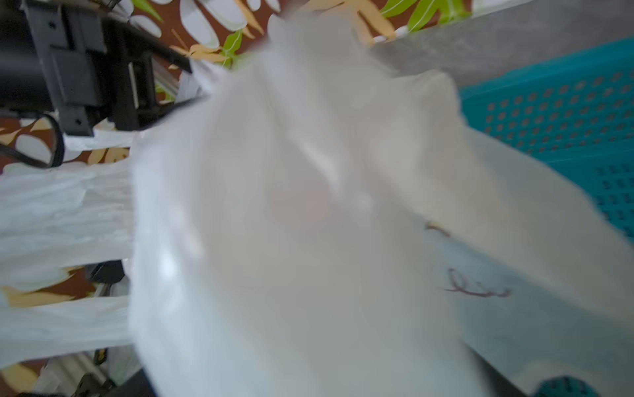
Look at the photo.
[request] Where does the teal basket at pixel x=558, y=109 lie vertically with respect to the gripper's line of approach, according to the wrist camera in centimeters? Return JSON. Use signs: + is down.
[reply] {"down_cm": -6.3}
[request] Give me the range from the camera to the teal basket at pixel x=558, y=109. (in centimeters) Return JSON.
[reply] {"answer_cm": 21.4}
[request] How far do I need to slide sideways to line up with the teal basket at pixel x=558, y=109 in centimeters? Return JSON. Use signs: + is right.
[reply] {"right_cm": 23.2}
